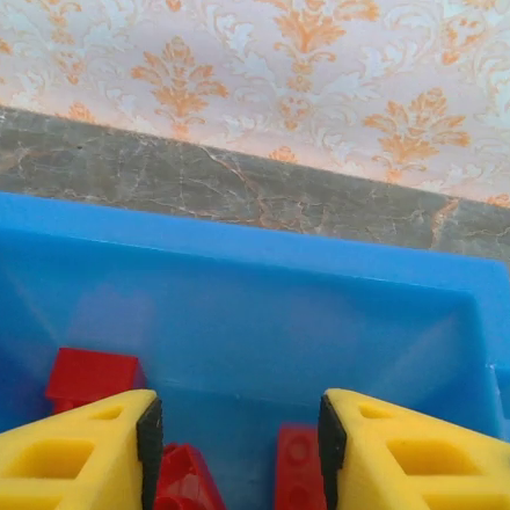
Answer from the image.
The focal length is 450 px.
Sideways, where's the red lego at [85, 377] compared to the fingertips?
left by 2.3 inches
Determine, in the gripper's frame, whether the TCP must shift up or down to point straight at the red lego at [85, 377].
down
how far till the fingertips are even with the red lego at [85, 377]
~2.5 inches
